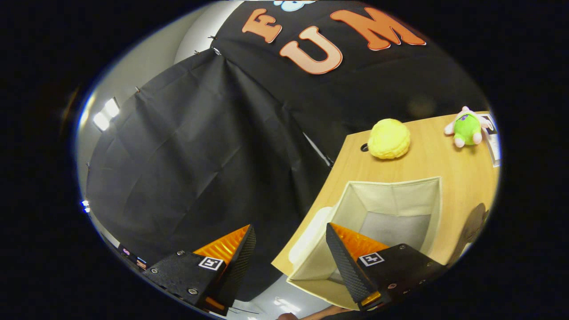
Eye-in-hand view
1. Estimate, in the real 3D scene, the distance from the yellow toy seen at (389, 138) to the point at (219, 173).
about 32.0 inches
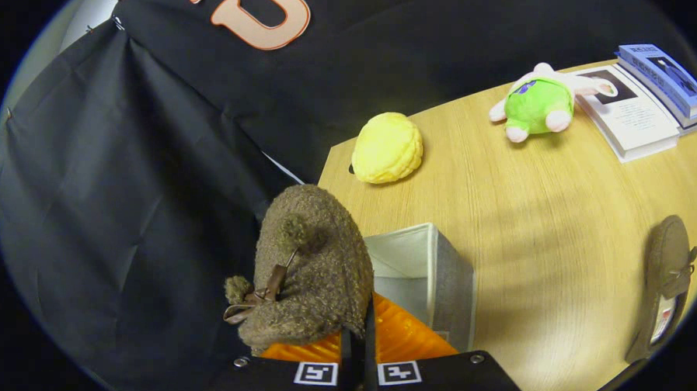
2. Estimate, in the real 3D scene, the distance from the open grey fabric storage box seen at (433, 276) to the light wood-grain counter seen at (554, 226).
about 9.6 inches
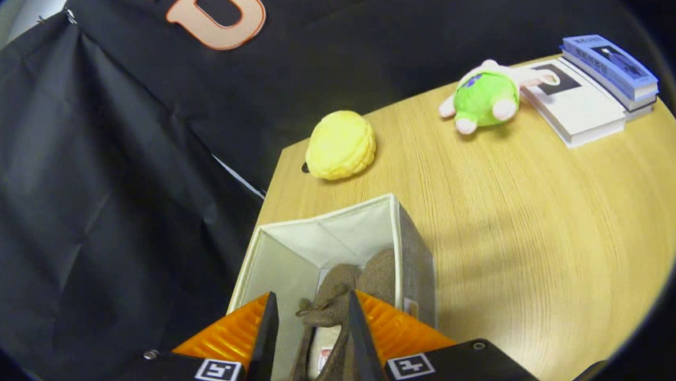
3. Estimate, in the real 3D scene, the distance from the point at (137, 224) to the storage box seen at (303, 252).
about 26.5 inches
